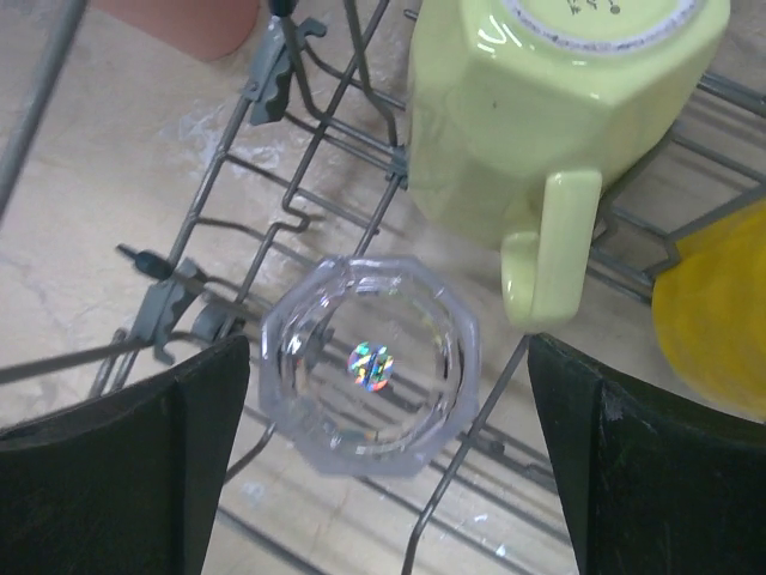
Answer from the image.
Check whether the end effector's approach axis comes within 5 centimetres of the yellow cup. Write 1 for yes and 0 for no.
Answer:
0
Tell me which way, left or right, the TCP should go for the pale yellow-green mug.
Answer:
Right.
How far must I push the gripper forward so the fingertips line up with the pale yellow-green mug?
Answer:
1.8 centimetres.
